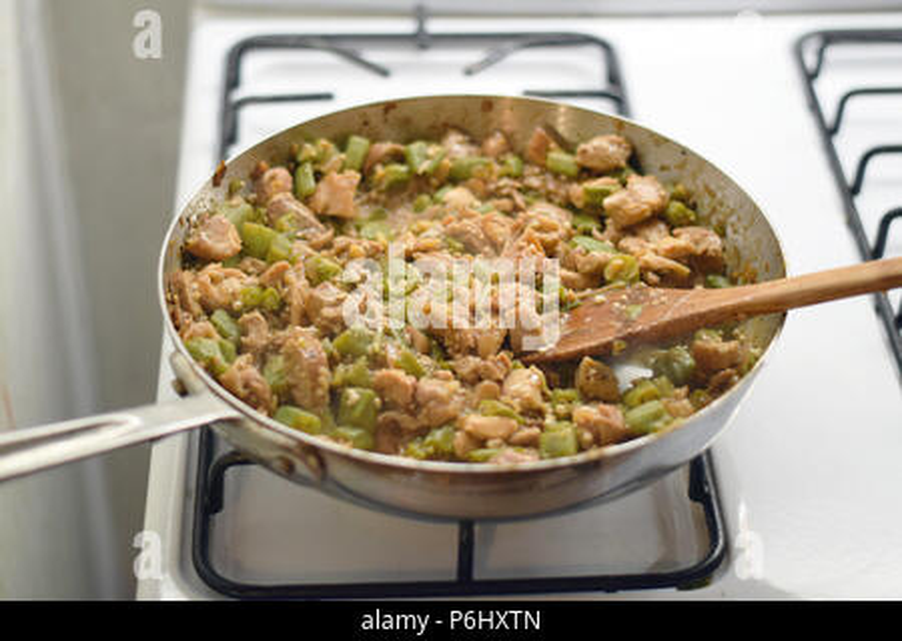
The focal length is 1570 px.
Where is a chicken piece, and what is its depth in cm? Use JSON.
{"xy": [307, 369], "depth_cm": 66.7}
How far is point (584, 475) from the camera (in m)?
0.604
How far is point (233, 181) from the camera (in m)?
0.748
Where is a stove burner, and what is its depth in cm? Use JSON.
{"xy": [466, 529], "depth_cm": 64.8}
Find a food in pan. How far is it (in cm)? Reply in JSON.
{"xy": [447, 223], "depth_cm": 76.0}
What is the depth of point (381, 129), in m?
0.795
